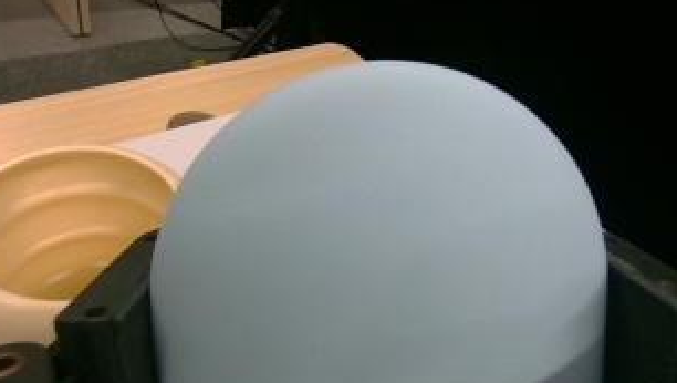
the spot at pixel [69, 195] depth value	22.5 cm
the spot at pixel [649, 215] → the spot at pixel [69, 195] length	99.3 cm
the spot at pixel [40, 260] z distance from camera	22.4 cm
